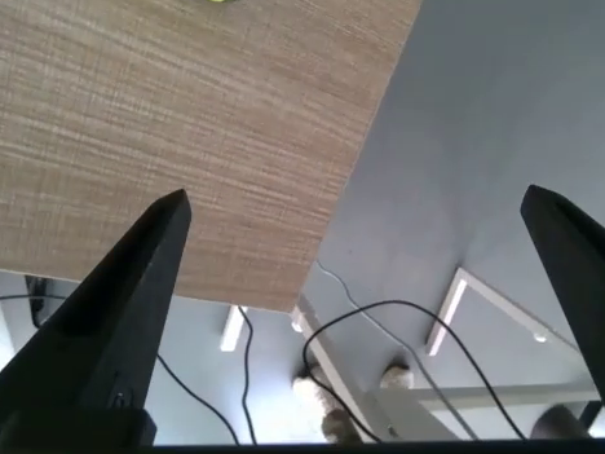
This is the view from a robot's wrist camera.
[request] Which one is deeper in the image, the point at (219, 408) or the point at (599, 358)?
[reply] the point at (219, 408)
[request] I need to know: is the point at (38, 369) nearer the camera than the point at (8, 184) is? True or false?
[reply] true
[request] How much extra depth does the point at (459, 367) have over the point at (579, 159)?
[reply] around 0.28 meters
